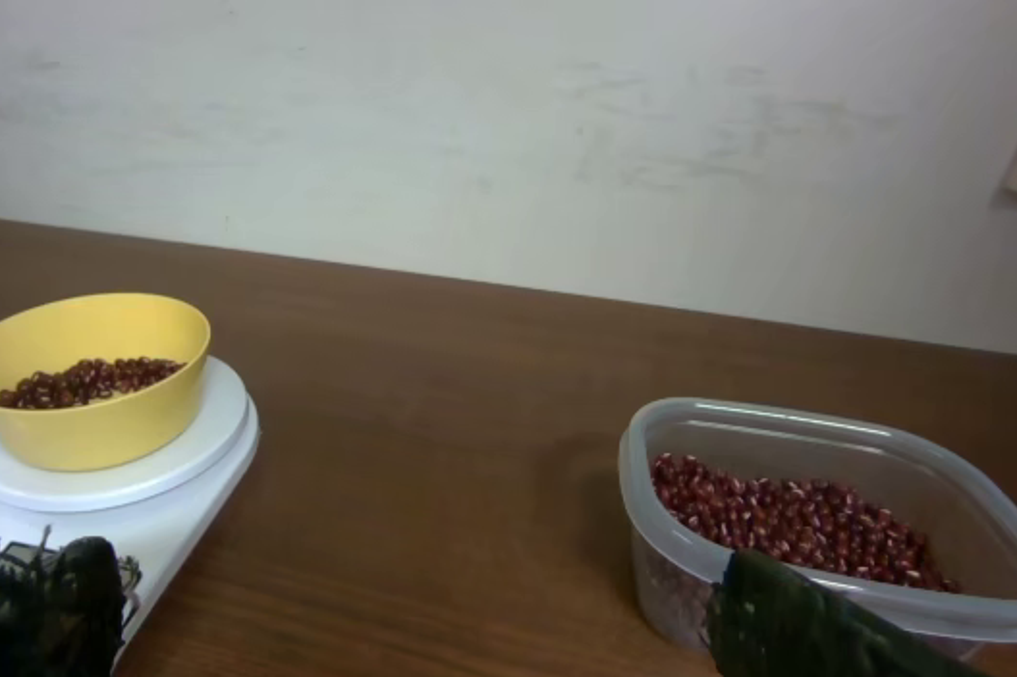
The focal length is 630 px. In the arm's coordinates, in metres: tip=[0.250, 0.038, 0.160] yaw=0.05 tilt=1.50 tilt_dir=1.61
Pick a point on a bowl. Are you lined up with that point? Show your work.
Bowl: at (83, 417)
Where the gripper would land, going straight down: below the picture
Offset right in the picture ≈ -0.150 m
Offset up in the picture ≈ 0.163 m
Picture right, in the arm's axes = (cos(yaw), sin(yaw)) = (cos(0.05), sin(0.05)) = (0.999, 0.050)
Picture up, in the arm's axes = (-sin(yaw), cos(yaw)) = (-0.050, 0.999)
Move = offset right × picture right + offset up × picture up = -0.150 × (0.999, 0.050) + 0.163 × (-0.050, 0.999) = (-0.158, 0.155) m
Goal = tip + move = (0.250, 0.038) + (-0.158, 0.155) = (0.092, 0.193) m
Distance to move = √((-0.158)² + 0.155²) = 0.221 m
Lined up (within 0.02 m)? 0.221 ≥ 0.02, so no
